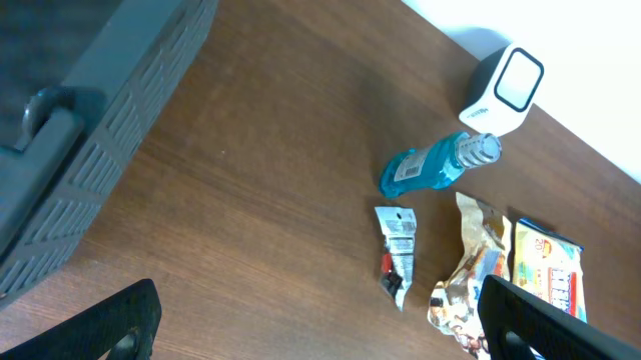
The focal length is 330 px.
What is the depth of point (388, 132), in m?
0.49
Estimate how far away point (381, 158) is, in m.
0.48
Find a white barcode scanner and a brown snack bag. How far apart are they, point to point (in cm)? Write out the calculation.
White barcode scanner: pixel (508, 73), depth ≈ 49.7 cm
Brown snack bag: pixel (486, 226), depth ≈ 49.1 cm
Difference in the image plane ≈ 23.8 cm
Depth difference = 49.7 - 49.1 = 0.6 cm
Straight-line distance = √(difference in the image plane² + depth difference²) = √(23.8² + 0.6²) = 23.8 cm
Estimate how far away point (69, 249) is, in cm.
28.8
